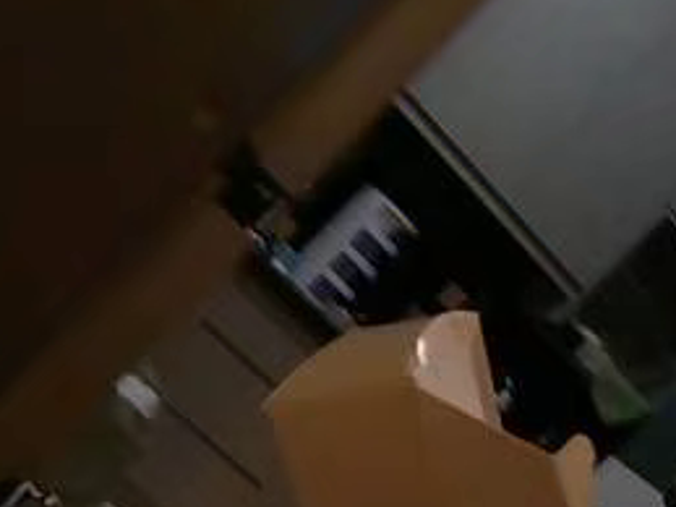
I'd like to know the distance between the surface at x=194, y=210 and the surface at x=197, y=260. Tell me briefly. I get 1.6 inches.
Find the depth of the surface at x=152, y=1. Tell me briefly. Approximately 33.2 inches.
I want to know how far the surface at x=212, y=194 is from the camera. Tell me briefly. Its depth is about 34.2 inches.
